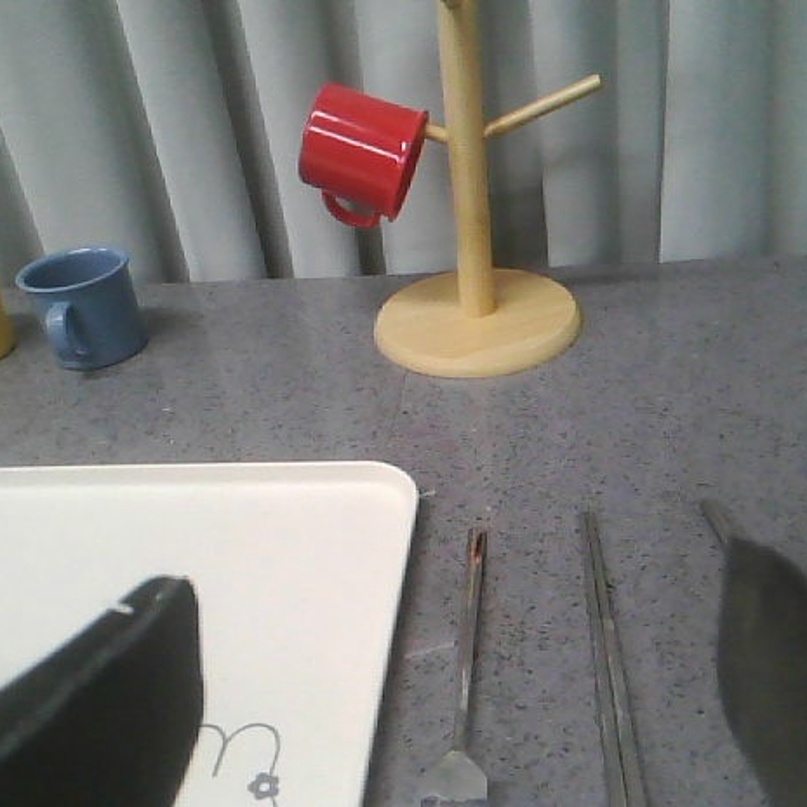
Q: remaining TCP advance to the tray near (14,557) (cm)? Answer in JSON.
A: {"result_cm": 28.5}
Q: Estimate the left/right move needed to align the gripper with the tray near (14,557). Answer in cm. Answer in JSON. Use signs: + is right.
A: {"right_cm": -22.7}
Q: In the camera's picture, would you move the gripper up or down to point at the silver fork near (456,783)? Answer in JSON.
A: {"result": "down"}
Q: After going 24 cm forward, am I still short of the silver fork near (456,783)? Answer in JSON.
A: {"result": false}
